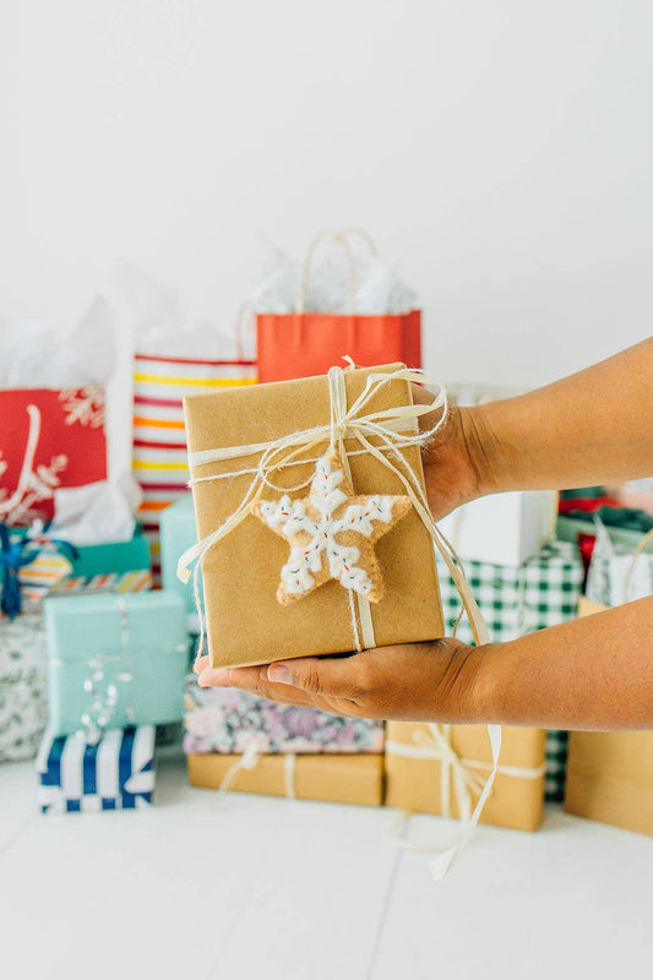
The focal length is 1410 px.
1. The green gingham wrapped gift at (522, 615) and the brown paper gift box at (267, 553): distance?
approximately 0.48 m
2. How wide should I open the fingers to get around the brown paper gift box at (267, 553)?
approximately 0.16 m
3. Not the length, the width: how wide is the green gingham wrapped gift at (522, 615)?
approximately 0.13 m
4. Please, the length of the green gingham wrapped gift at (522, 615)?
approximately 0.24 m
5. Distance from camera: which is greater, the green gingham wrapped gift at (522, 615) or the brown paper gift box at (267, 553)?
the green gingham wrapped gift
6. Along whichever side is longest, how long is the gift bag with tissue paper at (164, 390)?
approximately 0.32 m
